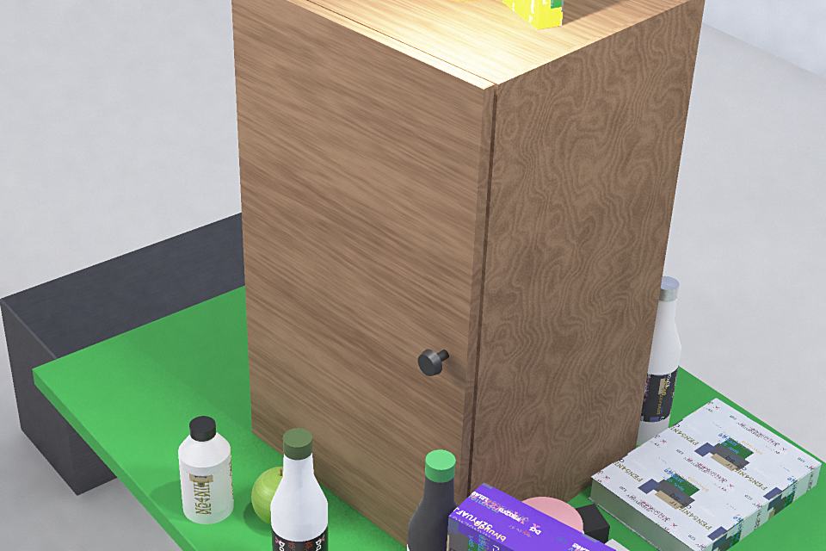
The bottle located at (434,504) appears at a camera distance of 139 centimetres.
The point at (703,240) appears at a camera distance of 390 centimetres.
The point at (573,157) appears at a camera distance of 135 centimetres.
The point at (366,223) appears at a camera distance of 141 centimetres.
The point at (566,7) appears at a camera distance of 136 centimetres.
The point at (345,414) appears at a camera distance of 158 centimetres.
